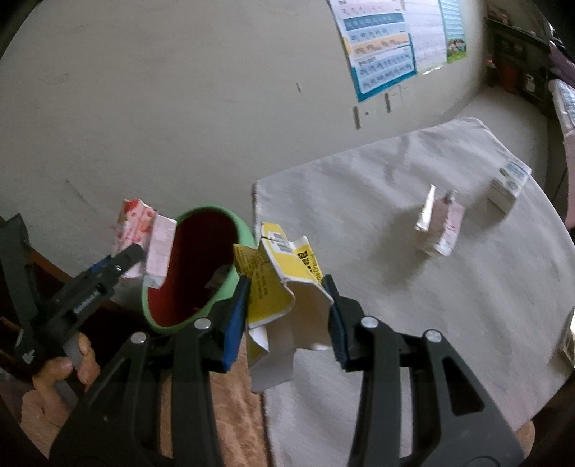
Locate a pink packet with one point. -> column 440, row 228
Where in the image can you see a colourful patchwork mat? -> not in the image
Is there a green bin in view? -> yep
